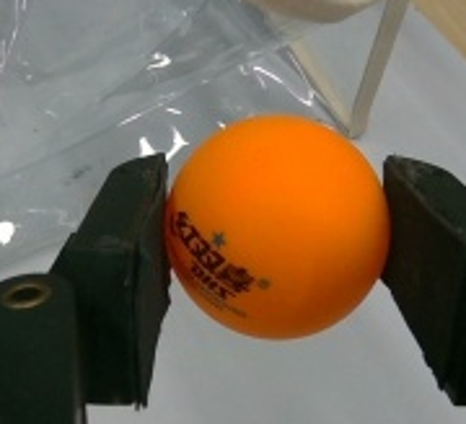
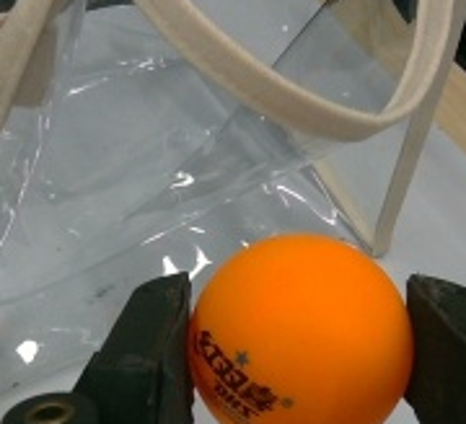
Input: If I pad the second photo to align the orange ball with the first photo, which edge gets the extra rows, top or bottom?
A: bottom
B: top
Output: A: bottom
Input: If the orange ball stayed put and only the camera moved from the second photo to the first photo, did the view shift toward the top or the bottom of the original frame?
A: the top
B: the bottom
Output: B: the bottom
